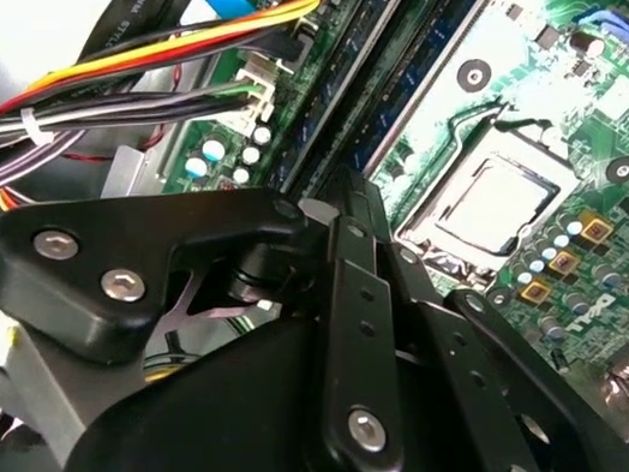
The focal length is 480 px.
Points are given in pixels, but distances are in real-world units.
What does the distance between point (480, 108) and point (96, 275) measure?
0.145 meters

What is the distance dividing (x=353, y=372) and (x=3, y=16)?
0.180 meters

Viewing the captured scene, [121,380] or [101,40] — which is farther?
[101,40]

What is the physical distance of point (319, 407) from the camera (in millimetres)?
64

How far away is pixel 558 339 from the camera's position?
0.233 meters

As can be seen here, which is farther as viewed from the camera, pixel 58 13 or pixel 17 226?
pixel 58 13

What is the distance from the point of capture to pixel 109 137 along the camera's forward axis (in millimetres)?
188

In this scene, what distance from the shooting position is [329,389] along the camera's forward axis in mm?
66

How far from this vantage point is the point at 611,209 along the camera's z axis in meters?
0.194

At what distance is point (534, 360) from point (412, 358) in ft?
0.109

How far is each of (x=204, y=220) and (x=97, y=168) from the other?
0.400ft

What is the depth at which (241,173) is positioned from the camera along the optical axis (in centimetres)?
17.1

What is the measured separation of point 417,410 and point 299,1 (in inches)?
3.86

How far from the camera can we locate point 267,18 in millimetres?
114

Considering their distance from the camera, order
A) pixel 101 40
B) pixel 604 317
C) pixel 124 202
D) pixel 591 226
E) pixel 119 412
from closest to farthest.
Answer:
pixel 119 412, pixel 124 202, pixel 101 40, pixel 591 226, pixel 604 317

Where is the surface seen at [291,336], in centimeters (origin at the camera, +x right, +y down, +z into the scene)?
(-0.4, 1.7, 8.3)

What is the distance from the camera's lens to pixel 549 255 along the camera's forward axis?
19.7 centimetres

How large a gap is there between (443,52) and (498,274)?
11.1cm

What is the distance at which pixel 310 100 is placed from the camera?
0.163 m

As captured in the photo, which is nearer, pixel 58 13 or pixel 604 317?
pixel 58 13

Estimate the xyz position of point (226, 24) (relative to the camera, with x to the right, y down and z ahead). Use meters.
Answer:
(-0.021, -0.050, 0.111)

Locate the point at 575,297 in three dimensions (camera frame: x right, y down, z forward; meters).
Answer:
(0.120, 0.028, 0.217)

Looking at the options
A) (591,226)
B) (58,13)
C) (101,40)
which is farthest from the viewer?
(591,226)
